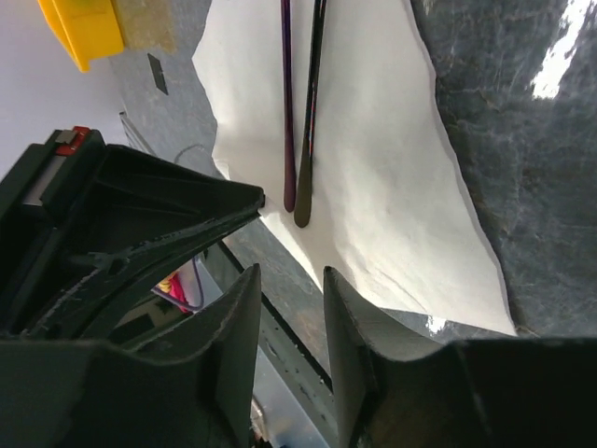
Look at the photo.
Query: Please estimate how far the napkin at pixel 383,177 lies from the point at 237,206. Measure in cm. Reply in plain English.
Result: The segment joining the napkin at pixel 383,177 and the point at 237,206 has a length of 7.4 centimetres.
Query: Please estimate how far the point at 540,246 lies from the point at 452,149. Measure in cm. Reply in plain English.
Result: The segment joining the point at 540,246 and the point at 452,149 has a length of 4.2 centimetres.
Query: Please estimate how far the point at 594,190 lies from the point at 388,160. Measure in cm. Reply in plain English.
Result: The segment joining the point at 594,190 and the point at 388,160 has a length of 7.2 centimetres.
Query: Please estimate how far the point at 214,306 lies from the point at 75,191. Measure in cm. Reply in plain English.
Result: The segment joining the point at 214,306 and the point at 75,191 has a length of 10.1 centimetres.
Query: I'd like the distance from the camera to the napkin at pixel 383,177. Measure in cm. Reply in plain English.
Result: The distance between the lens and the napkin at pixel 383,177 is 16.0 centimetres.
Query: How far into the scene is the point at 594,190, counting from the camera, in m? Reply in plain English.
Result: The range from the camera to the point at 594,190 is 0.097 metres.
